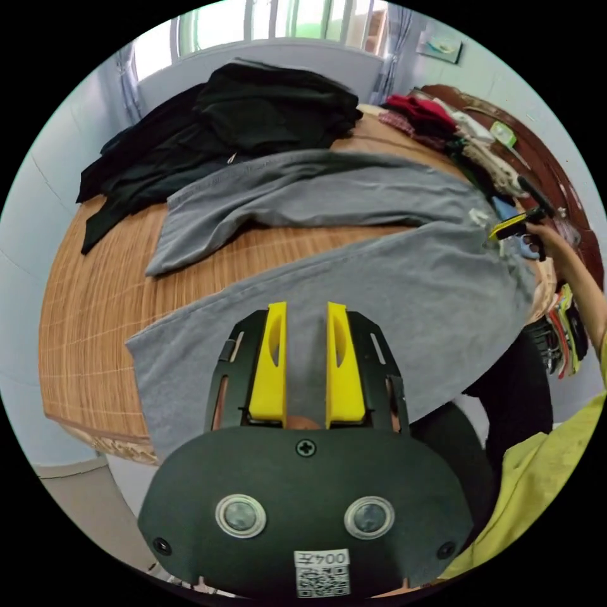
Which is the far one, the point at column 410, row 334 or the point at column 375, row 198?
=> My answer is the point at column 375, row 198.
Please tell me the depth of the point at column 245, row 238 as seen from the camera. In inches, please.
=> Around 13.3 inches.
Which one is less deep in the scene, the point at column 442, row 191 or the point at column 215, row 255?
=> Closer: the point at column 215, row 255
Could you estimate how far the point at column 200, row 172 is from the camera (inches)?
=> Maybe 14.3 inches.
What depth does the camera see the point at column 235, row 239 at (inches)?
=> The depth is 13.2 inches.
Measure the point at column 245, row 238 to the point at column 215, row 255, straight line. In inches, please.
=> Looks like 2.8 inches.
